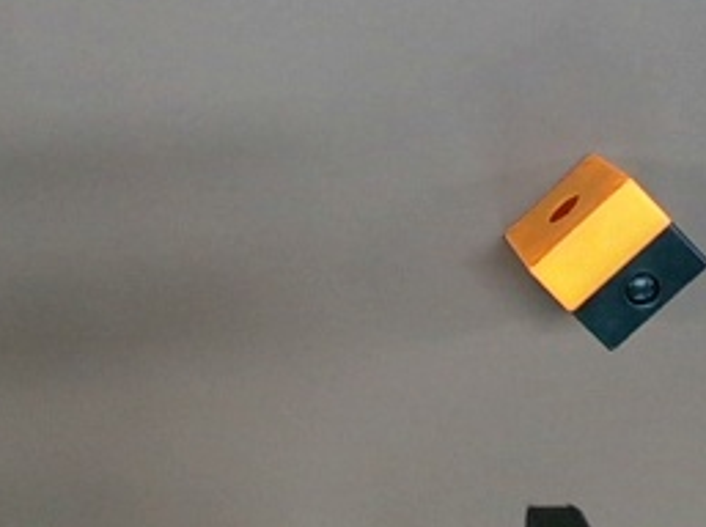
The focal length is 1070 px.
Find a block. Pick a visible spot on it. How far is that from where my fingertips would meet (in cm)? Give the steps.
Where the fingertips would meet: pixel (214, 525), depth: about 16.4 cm
Block: pixel (597, 242), depth: about 54.6 cm
Ahead = object depth - fingertip depth = 54.6 - 16.4 = 38.2 cm
Right of the fingertips: about 17.2 cm
Down from the fingertips: about -0.6 cm
Straight-line distance = sqrt(ahead^2 + right^2 + down^2) = sqrt(38.2^2 + 17.2^2 + (-0.6)^2) = 41.9 cm
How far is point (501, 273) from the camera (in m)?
0.628
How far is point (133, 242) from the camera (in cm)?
63.0
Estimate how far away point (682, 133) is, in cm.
61.1
